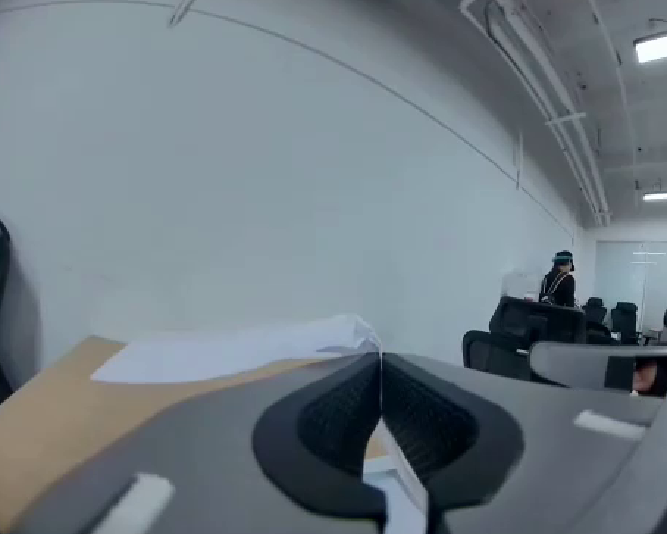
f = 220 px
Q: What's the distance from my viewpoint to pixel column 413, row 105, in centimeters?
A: The camera is 104.5 cm from pixel column 413, row 105.
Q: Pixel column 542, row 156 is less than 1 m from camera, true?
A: No
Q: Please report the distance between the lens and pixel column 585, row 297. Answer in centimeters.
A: It's roughly 271.8 cm from the lens.
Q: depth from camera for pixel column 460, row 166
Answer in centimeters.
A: About 121.8 cm from the camera.
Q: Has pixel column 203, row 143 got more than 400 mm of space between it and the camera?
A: Yes
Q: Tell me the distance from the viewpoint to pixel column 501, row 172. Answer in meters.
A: About 1.414 m from the camera.
